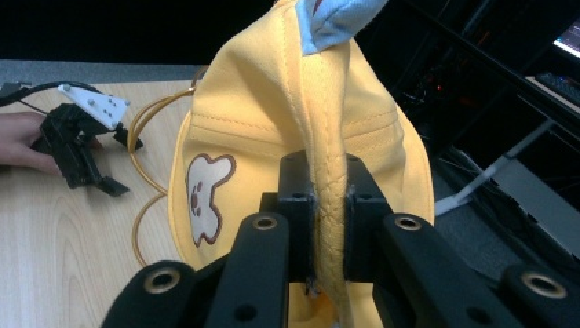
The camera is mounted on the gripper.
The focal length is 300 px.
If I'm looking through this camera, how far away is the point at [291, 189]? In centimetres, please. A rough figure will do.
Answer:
8 cm
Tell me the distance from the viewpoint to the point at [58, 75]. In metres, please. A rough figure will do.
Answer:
1.33 m
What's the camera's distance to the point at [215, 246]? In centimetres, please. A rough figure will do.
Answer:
13 cm
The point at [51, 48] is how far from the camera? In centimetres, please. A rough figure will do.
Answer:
130 cm
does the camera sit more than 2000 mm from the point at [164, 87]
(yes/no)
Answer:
no
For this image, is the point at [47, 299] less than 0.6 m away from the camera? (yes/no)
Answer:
yes
